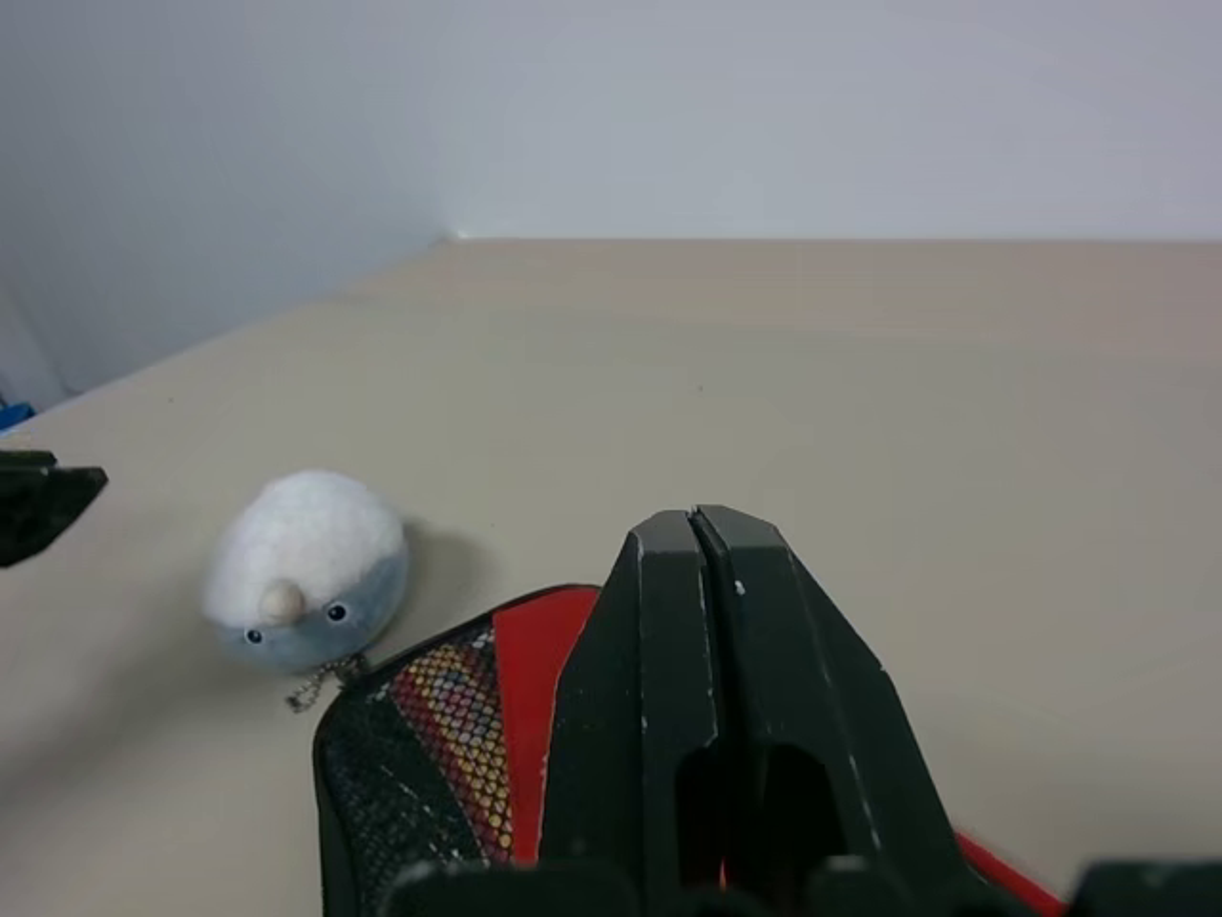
The fluffy pale blue-white pompom at pixel x=308, y=577 is roughly 6.9 cm across.
Relative to the camera, the fluffy pale blue-white pompom at pixel x=308, y=577 sits at a depth of 26.2 cm.
